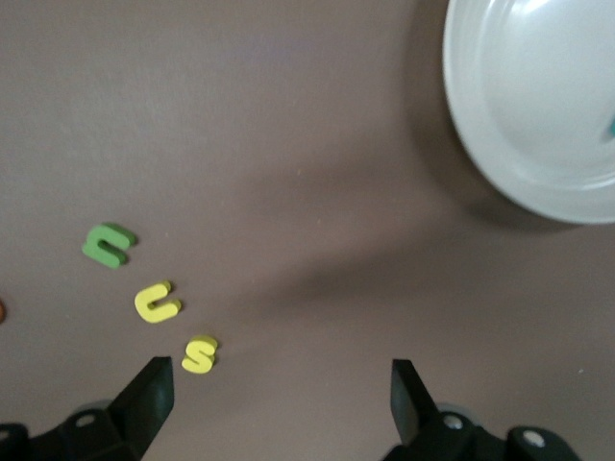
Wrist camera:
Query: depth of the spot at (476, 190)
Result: 23 cm.
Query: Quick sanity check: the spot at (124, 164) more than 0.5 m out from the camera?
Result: Nope.
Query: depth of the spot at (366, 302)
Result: 25 cm.
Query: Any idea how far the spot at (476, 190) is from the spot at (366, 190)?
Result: 7 cm.
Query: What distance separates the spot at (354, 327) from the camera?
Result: 26 cm.
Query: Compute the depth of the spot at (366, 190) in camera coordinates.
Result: 23 cm.
